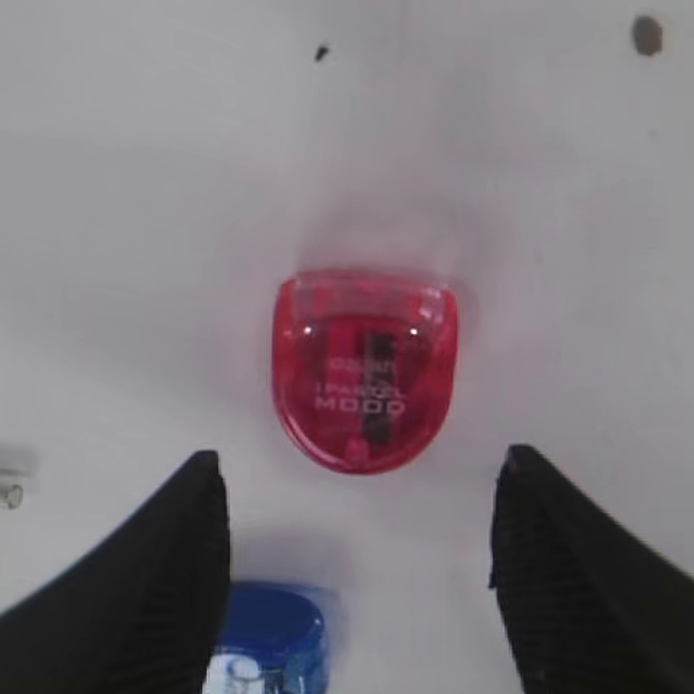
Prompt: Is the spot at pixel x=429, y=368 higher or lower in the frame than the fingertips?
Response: Higher.

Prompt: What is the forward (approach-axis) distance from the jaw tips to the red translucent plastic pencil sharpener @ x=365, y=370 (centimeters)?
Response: About 2.1 cm.

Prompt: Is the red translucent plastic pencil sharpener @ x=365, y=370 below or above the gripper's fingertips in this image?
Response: Above.

